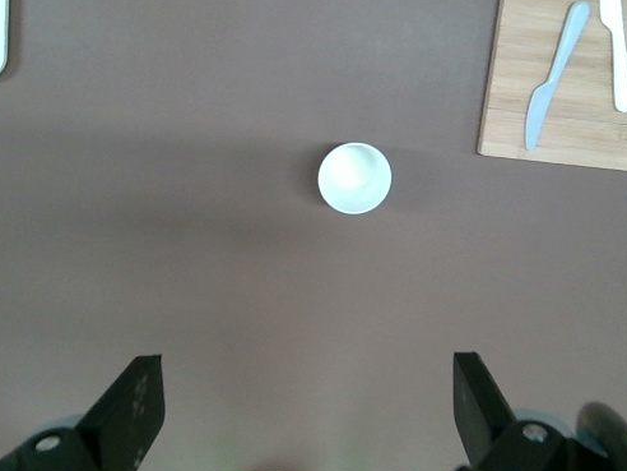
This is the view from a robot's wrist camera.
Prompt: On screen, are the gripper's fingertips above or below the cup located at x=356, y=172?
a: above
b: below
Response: b

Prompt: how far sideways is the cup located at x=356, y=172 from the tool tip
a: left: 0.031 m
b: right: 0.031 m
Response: b

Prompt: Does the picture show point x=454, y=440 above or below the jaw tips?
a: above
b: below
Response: b

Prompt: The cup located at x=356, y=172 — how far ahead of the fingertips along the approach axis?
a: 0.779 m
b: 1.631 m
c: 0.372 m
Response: c

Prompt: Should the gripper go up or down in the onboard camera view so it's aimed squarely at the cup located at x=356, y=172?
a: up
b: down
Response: a

